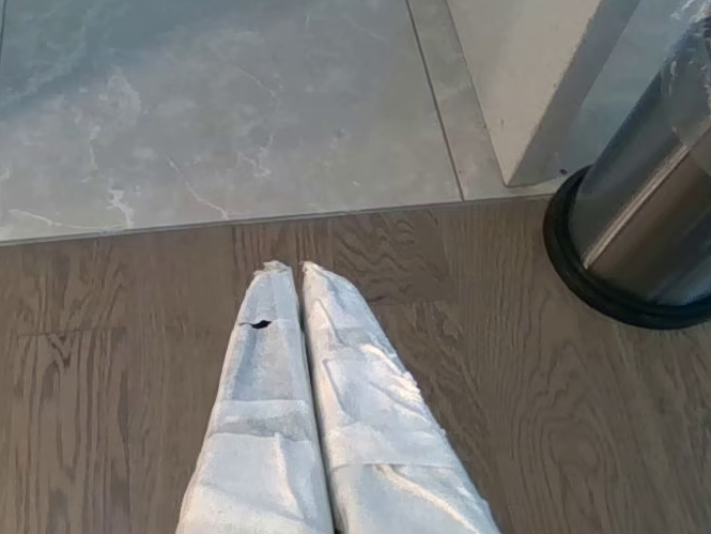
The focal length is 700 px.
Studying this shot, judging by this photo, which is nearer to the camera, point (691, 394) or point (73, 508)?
point (73, 508)

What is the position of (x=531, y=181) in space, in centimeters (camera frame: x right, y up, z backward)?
(21.6, 10.6, -94.2)

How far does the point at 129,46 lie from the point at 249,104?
21.0 centimetres

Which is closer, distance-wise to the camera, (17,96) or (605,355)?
(605,355)

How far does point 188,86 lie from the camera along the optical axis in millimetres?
976

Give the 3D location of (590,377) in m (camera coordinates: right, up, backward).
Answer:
(0.255, -0.124, -0.818)

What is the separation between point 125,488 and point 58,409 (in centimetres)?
11.9

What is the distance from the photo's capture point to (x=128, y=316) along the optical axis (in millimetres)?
781

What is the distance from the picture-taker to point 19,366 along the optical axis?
730 millimetres

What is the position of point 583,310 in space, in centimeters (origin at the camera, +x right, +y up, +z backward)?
(25.8, -5.3, -86.2)

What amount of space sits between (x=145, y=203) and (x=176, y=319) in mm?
171

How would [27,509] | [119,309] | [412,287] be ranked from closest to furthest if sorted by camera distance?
[27,509], [119,309], [412,287]

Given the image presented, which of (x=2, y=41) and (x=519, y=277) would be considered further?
(x=2, y=41)

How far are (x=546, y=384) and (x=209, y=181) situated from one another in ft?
1.555

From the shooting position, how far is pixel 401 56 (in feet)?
3.446

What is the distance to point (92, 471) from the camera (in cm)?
68.3

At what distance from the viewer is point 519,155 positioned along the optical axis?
898 mm

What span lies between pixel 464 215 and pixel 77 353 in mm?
503

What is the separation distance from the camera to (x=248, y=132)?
3.096 feet

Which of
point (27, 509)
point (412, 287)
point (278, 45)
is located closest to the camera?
point (27, 509)

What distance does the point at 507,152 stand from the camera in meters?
0.927

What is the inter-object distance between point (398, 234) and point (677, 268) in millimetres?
299

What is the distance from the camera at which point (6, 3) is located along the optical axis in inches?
40.33
